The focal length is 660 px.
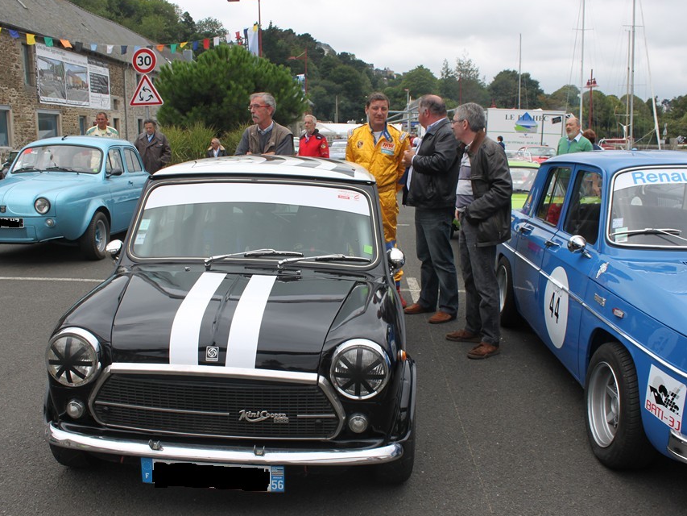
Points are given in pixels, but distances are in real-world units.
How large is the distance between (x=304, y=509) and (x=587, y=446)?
182cm

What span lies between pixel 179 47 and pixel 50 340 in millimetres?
22079

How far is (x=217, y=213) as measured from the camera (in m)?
4.00

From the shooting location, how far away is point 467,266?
577cm

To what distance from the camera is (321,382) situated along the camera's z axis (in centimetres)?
288

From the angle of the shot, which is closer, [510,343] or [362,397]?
[362,397]

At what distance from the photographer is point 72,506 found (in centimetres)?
310

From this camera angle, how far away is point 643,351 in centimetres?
326

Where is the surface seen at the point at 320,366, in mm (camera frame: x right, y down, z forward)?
(-100, 477, 2904)

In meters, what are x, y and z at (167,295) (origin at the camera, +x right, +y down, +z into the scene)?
(-0.89, 0.19, 3.30)

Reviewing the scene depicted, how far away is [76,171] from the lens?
9.56m

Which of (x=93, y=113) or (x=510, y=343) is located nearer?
(x=510, y=343)

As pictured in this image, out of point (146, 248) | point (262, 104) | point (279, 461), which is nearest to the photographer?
point (279, 461)

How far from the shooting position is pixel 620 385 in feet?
11.3

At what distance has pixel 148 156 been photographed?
11.7 metres

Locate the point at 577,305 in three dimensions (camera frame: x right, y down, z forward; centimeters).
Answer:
(148, 30, 422)

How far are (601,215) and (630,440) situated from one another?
1.52m

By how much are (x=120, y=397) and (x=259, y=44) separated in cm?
2918

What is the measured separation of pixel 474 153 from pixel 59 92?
32591 mm

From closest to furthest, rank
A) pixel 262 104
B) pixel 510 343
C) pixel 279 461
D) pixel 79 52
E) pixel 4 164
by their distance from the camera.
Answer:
pixel 279 461, pixel 510 343, pixel 262 104, pixel 4 164, pixel 79 52

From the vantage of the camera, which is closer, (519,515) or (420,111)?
(519,515)

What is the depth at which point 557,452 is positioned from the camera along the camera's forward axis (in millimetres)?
3861

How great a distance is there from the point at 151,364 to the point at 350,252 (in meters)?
1.45
